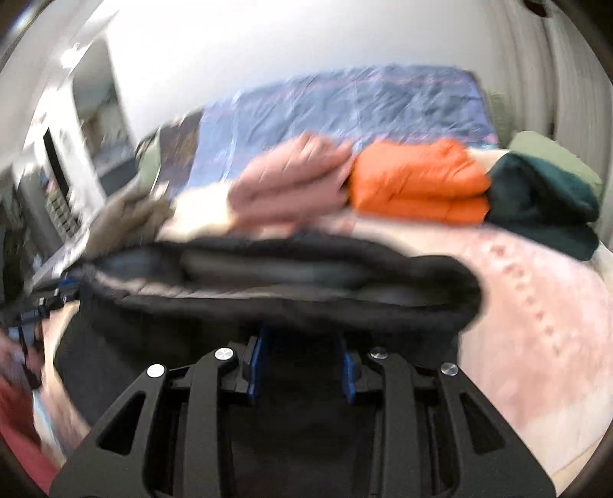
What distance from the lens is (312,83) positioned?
0.972m

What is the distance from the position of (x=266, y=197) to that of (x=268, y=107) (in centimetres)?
91.0

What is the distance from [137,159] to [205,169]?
873 millimetres

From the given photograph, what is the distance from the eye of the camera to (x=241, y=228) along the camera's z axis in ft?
1.421

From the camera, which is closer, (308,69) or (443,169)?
(443,169)

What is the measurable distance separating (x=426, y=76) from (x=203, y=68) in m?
1.332

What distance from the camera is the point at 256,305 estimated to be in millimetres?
102

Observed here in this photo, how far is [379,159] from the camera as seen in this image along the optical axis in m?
0.362

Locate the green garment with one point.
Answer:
(552, 192)

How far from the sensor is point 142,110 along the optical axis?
131.8 centimetres

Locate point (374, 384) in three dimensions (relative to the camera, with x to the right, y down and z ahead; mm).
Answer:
(24, 46, 69)

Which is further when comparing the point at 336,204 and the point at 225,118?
the point at 225,118

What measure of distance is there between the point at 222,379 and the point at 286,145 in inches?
17.13

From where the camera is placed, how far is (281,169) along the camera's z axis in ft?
1.250

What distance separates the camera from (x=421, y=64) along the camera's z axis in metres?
0.822

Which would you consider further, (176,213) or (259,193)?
(176,213)

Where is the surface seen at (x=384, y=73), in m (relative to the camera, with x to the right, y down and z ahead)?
(0.390, -0.864, 0.865)

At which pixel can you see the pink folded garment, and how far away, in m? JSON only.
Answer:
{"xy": [291, 184], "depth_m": 0.394}

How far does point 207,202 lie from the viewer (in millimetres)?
815
